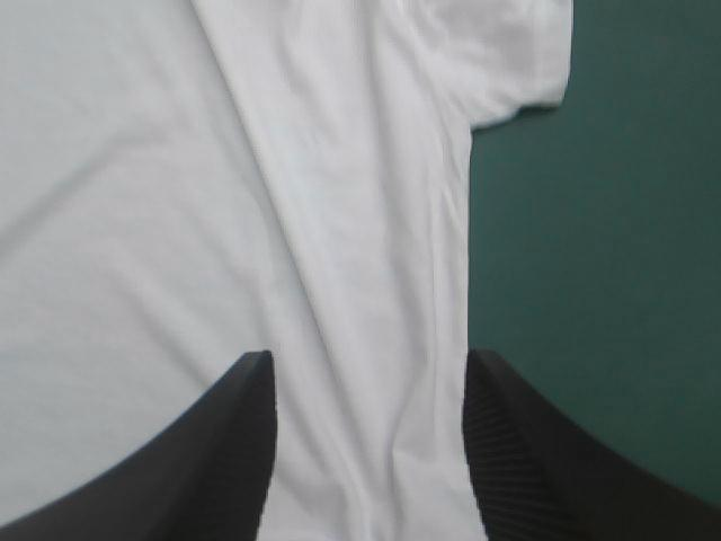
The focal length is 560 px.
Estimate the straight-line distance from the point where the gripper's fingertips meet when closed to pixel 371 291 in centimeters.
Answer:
21.0

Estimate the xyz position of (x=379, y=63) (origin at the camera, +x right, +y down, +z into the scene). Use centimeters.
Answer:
(1.2, -11.5, 35.6)

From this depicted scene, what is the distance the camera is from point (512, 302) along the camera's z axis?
33.5 cm

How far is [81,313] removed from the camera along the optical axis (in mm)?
345

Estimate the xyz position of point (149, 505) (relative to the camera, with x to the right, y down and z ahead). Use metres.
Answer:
(-0.025, 0.031, 0.066)

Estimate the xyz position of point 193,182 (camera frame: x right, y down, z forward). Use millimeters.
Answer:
(-106, -40, 356)

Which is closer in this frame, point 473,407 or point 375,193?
point 473,407

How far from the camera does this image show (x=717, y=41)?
13.56 inches

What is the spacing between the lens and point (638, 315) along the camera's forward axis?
1.072 feet

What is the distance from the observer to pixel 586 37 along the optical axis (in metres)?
0.351

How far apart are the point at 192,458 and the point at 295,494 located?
0.896 ft

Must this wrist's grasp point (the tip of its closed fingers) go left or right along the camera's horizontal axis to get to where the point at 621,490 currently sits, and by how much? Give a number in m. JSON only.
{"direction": "right", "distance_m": 0.031}

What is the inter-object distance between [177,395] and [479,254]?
20.0 cm

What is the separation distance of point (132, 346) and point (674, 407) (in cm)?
31.8

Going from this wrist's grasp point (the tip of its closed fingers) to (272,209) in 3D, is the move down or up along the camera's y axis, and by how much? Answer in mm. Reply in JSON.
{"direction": "up", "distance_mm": 54}

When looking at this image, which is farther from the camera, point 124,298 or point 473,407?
point 124,298

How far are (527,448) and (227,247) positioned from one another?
0.949ft

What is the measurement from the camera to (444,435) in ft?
1.065

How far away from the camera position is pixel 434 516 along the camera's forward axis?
1.042ft

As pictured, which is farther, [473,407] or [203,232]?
[203,232]

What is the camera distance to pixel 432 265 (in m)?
0.339

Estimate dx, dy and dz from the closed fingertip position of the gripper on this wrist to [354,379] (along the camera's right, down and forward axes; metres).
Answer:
(-0.005, 0.047, 0.205)

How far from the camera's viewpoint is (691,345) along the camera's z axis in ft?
1.055

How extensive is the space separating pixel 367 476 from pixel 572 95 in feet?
0.857

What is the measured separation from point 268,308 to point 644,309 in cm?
22.1
